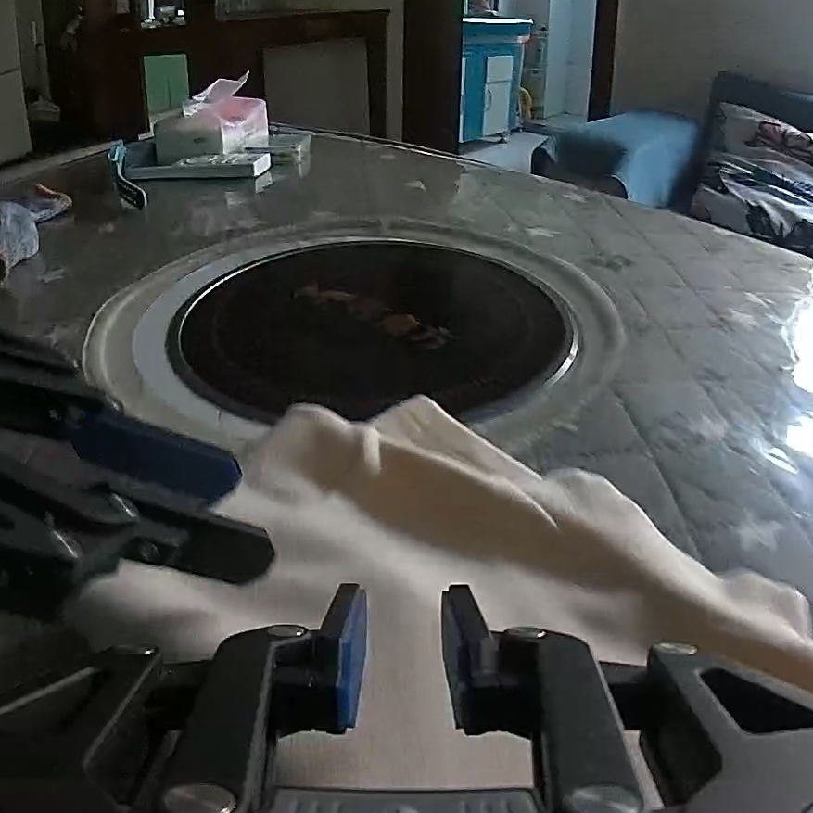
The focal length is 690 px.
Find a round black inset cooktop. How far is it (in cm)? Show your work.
Position in the image: (346, 325)
Edges: (168, 334), (572, 324)
Apparent size = sqrt((572 - 168)^2 + (334 - 324)^2) = 404 px
Real size: about 20.5 cm
Depth = focal length * real size / apparent size = 690 * 20.5 / 404 = 35.0 cm
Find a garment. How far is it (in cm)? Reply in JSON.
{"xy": [402, 505], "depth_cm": 20.5}
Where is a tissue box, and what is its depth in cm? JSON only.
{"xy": [212, 124], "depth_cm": 56.9}
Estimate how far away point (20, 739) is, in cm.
6.0
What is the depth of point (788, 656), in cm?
15.2
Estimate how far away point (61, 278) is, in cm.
39.5
